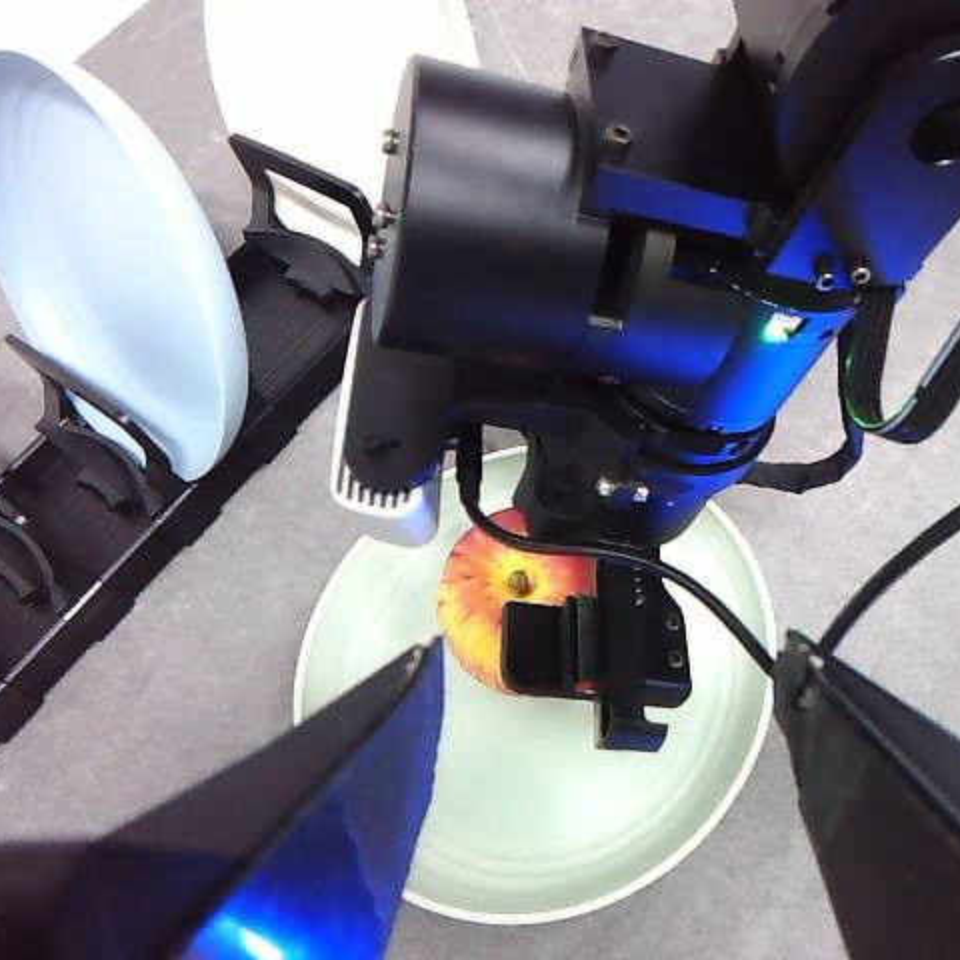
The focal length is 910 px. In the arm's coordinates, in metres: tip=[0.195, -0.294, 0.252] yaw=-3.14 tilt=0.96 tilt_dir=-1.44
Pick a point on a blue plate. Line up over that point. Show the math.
Blue plate: at (97, 259)
Spot straight below the gripper: (739, 922)
Offset right in the picture: about -0.280 m
Offset up in the picture: about 0.288 m
Picture right, in the arm's axes = (cos(yaw), sin(yaw)) = (cos(-3.14), sin(-3.14)) = (-1.000, -0.002)
Picture up, in the arm's axes = (-sin(yaw), cos(yaw)) = (0.002, -1.000)
Move = offset right * picture right + offset up * picture up = -0.280 * (-1.000, -0.002) + 0.288 * (0.002, -1.000) = (0.281, -0.287) m
Target = tip + move = (0.195, -0.294) + (0.281, -0.287) = (0.476, -0.581) m
Length of the move = sqrt(0.281^2 + (-0.287)^2) = 0.402 m
Lined up before the move (within 0.02 m)? 0.402 >= 0.02, so no
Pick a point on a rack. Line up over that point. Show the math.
Rack: at (81, 543)
Spot straight below the gripper: (739, 922)
Offset right in the picture: about -0.307 m
Offset up in the picture: about 0.176 m
Picture right, in the arm's axes = (cos(yaw), sin(yaw)) = (cos(-3.14), sin(-3.14)) = (-1.000, -0.002)
Picture up, in the arm's axes = (-sin(yaw), cos(yaw)) = (0.002, -1.000)
Move = offset right * picture right + offset up * picture up = -0.307 * (-1.000, -0.002) + 0.176 * (0.002, -1.000) = (0.307, -0.175) m
Target = tip + move = (0.195, -0.294) + (0.307, -0.175) = (0.502, -0.469) m
Length of the move = sqrt(0.307^2 + (-0.175)^2) = 0.353 m
Lined up before the move (within 0.02 m)? 0.353 >= 0.02, so no
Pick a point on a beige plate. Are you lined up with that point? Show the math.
Beige plate: at (339, 61)
Spot straight below the gripper: (739, 922)
Offset right in the picture: about -0.166 m
Offset up in the picture: about 0.398 m
Picture right, in the arm's axes = (cos(yaw), sin(yaw)) = (cos(-3.14), sin(-3.14)) = (-1.000, -0.002)
Picture up, in the arm's axes = (-sin(yaw), cos(yaw)) = (0.002, -1.000)
Move = offset right * picture right + offset up * picture up = -0.166 * (-1.000, -0.002) + 0.398 * (0.002, -1.000) = (0.167, -0.398) m
Target = tip + move = (0.195, -0.294) + (0.167, -0.398) = (0.362, -0.692) m
Length of the move = sqrt(0.167^2 + (-0.398)^2) = 0.432 m
Lined up (within 0.02 m)? 0.432 >= 0.02, so no
